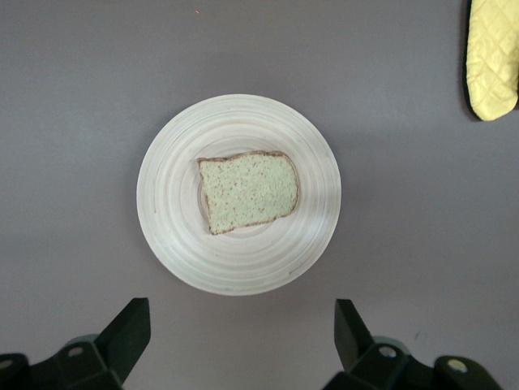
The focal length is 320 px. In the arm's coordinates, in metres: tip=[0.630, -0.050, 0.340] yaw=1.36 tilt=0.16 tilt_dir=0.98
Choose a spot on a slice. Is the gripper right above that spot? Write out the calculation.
Slice: pixel (251, 188)
Spot straight below the gripper: (223, 210)
Gap right in the picture ≈ 0.043 m
Gap up in the picture ≈ 0.031 m
Picture right, in the arm's axes = (cos(yaw), sin(yaw)) = (cos(1.36), sin(1.36)) = (0.209, 0.978)
Picture up, in the arm's axes = (-sin(yaw), cos(yaw)) = (-0.978, 0.209)
Move = gap right × picture right + gap up × picture up = 0.043 × (0.209, 0.978) + 0.031 × (-0.978, 0.209) = (-0.021, 0.049) m
New position = tip + move = (0.630, -0.050) + (-0.021, 0.049) = (0.609, -0.001) m
Length of the move = √((-0.021)² + 0.049²) = 0.053 m
Lined up (within 0.02 m)? 0.053 ≥ 0.02, so no
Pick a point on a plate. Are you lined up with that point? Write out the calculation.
Plate: pixel (251, 260)
Spot straight below the gripper: (223, 210)
Gap right in the picture ≈ 0.042 m
Gap up in the picture ≈ -0.085 m
Picture right, in the arm's axes = (cos(yaw), sin(yaw)) = (cos(1.36), sin(1.36)) = (0.209, 0.978)
Picture up, in the arm's axes = (-sin(yaw), cos(yaw)) = (-0.978, 0.209)
Move = gap right × picture right + gap up × picture up = 0.042 × (0.209, 0.978) + (-0.085) × (-0.978, 0.209) = (0.092, 0.023) m
New position = tip + move = (0.630, -0.050) + (0.092, 0.023) = (0.722, -0.027) m
Length of the move = √(0.092² + 0.023²) = 0.095 m
Lined up (within 0.02 m)? 0.095 ≥ 0.02, so no
